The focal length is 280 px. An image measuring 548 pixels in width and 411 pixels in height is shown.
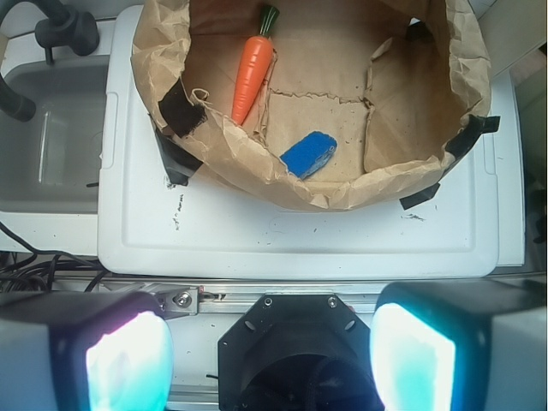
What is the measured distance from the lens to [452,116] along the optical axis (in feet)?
0.721

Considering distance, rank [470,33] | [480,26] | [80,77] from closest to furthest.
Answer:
[470,33] < [480,26] < [80,77]

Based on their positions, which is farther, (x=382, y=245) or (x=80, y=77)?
(x=80, y=77)

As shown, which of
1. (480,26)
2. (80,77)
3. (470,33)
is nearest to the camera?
(470,33)

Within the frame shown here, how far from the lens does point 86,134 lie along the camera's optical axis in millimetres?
337

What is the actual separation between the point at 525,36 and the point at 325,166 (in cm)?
22.9

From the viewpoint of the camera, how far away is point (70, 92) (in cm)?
34.2

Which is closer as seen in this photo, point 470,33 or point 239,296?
point 470,33

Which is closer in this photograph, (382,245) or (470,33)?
(470,33)

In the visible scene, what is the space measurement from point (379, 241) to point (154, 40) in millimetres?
263

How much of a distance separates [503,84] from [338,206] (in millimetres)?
297

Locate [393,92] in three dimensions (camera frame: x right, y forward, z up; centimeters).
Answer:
(13.9, 28.8, 12.3)

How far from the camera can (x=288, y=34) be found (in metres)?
0.297

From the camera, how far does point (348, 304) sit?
277mm

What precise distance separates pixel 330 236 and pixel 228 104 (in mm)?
171

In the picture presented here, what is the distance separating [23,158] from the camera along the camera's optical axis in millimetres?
335

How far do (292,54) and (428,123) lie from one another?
15.9cm

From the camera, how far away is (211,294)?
0.283 metres

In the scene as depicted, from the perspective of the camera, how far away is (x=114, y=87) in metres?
0.301

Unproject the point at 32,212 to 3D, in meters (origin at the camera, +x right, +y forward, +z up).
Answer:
(-0.267, 0.312, -0.004)

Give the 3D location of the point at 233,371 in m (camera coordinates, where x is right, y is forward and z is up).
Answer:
(-0.025, 0.257, -0.150)

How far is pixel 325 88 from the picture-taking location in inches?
11.58

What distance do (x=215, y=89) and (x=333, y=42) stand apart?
13.7 cm
